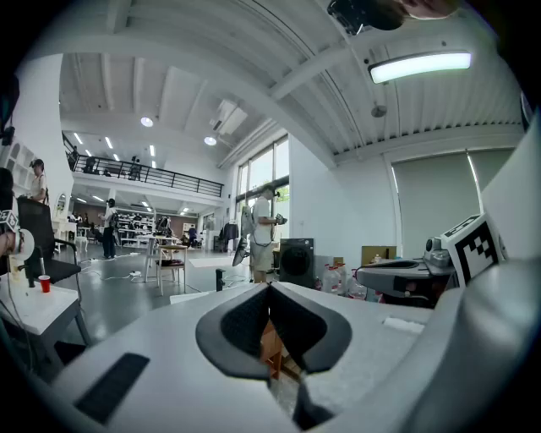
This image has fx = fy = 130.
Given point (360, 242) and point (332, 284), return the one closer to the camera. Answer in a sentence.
It's point (332, 284).
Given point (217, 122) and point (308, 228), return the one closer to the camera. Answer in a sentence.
It's point (308, 228).
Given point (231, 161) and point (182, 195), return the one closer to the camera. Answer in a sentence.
It's point (182, 195).
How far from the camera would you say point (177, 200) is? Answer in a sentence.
The camera is 5.36 m from point (177, 200).
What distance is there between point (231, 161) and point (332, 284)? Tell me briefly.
roughly 6.30 m
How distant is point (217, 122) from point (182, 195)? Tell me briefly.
About 3.40 m, straight-line.
